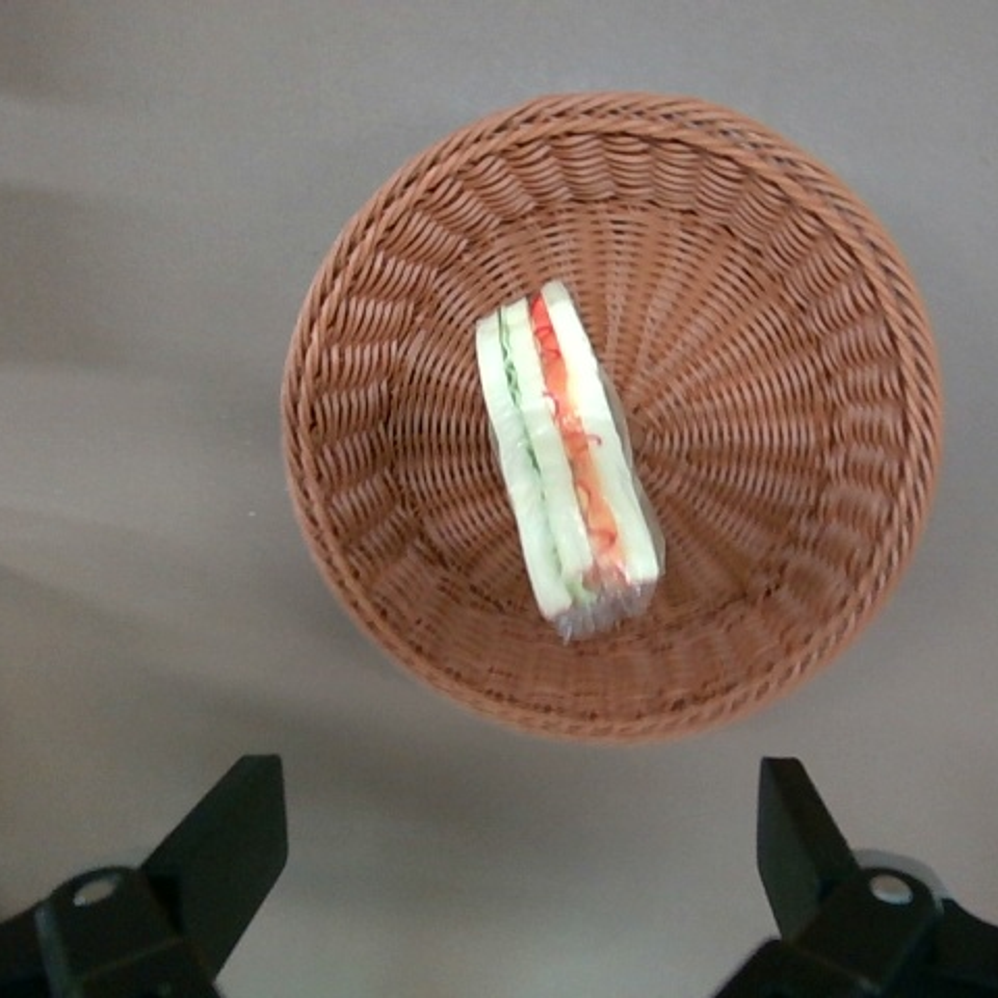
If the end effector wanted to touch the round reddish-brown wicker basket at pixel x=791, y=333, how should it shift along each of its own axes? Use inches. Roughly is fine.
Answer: Right: 4 inches, up: 4 inches and forward: 9 inches
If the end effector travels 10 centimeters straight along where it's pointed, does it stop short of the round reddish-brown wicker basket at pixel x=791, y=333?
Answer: Yes
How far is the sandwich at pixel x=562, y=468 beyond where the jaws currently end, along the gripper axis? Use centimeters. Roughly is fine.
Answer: About 16 centimeters
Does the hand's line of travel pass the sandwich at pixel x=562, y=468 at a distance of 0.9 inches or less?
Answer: No
